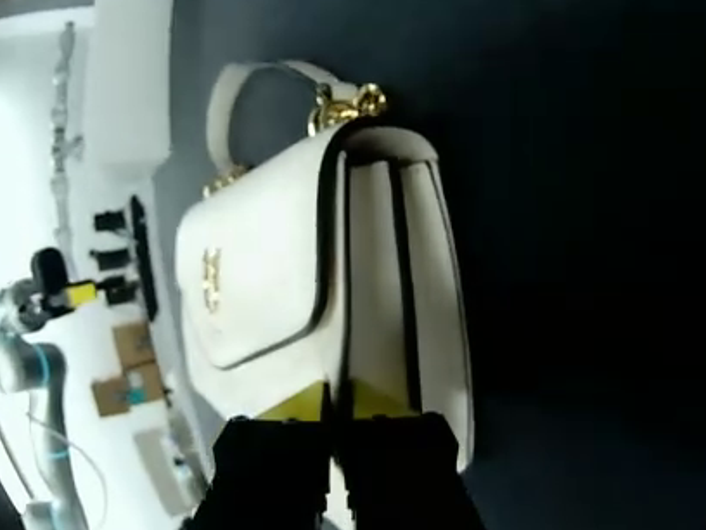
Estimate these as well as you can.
Judging by eye, the surface at (504, 108) is 9.8 centimetres from the camera.
Along the camera's viewing axis, the surface at (175, 71) is 44.4 centimetres out.
The direct distance between the surface at (61, 123) and the surface at (281, 59) works out to 220.8 centimetres.
The depth of the surface at (281, 59) is 19.4 centimetres.
